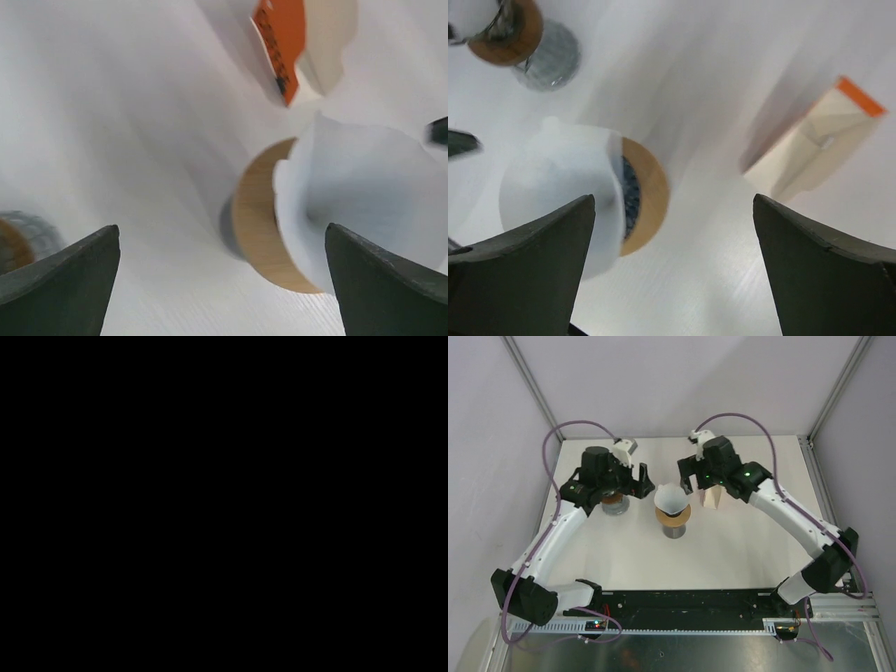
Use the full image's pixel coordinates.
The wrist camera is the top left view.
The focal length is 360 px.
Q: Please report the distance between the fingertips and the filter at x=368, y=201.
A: Approx. 13.4 centimetres
